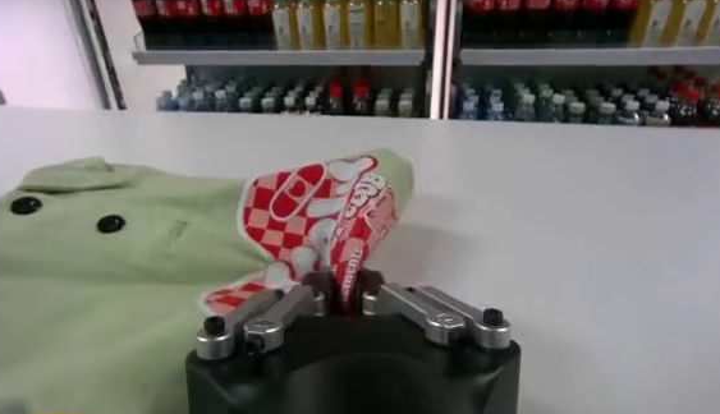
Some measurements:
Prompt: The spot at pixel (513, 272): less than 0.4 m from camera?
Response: Yep.

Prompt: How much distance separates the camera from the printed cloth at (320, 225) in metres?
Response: Approximately 0.265 m.

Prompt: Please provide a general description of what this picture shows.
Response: A gripper is holding part of a light green garment with a red and white print on a white surface, with shelves of bottles in the background.

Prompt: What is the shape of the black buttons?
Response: The black buttons are round.

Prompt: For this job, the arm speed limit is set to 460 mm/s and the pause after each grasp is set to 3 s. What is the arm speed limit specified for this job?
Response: The arm speed limit is 460 mm/s.

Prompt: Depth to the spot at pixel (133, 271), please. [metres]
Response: Approximately 0.247 m.

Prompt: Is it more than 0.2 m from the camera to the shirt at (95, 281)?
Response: Yep.

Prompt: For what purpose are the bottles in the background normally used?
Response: Holding beverages

